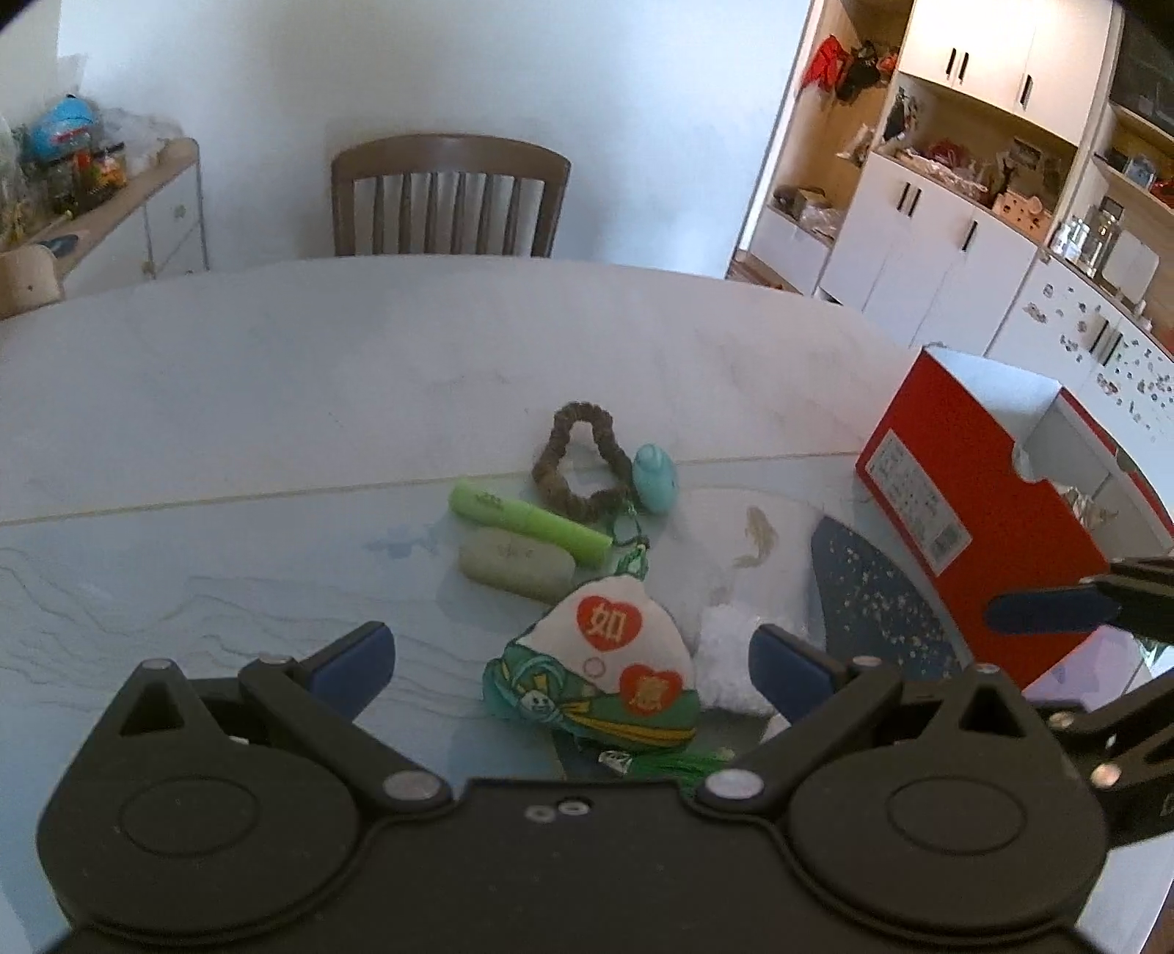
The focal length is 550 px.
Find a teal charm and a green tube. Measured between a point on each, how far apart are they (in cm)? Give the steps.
Teal charm: pixel (654, 478), depth ~ 27.7 cm
Green tube: pixel (528, 518), depth ~ 25.2 cm
Gap across the image ~ 6.5 cm
Depth gap = 27.7 - 25.2 = 2.5 cm
Straight-line distance = sqrt(gap across the image**2 + depth gap**2) = sqrt(6.5**2 + 2.5**2) = 7.0 cm
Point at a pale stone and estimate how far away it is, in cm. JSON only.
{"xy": [513, 562], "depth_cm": 23.5}
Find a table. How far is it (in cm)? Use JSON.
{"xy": [293, 382], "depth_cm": 31.2}
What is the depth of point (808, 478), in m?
0.343
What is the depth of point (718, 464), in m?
0.332
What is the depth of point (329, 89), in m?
0.739
